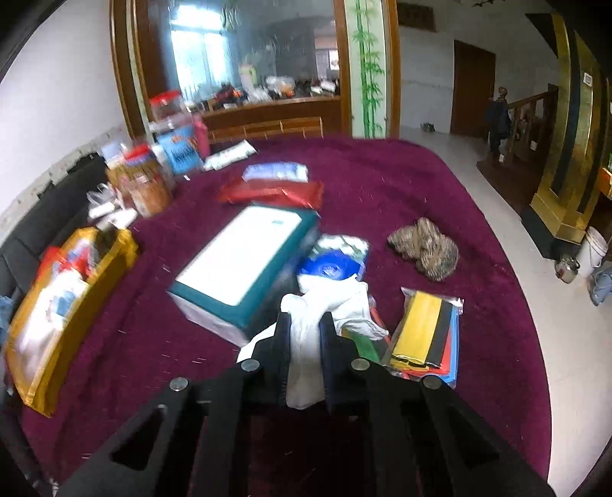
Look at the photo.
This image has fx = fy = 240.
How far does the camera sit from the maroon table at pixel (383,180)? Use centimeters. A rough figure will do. 40 cm
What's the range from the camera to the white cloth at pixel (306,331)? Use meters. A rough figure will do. 0.11 m
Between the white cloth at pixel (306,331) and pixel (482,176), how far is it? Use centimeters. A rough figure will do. 302 cm
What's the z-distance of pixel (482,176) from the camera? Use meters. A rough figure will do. 2.06 m
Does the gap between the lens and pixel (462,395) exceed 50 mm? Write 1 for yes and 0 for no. 1
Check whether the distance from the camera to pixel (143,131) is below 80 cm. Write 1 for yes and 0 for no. 0
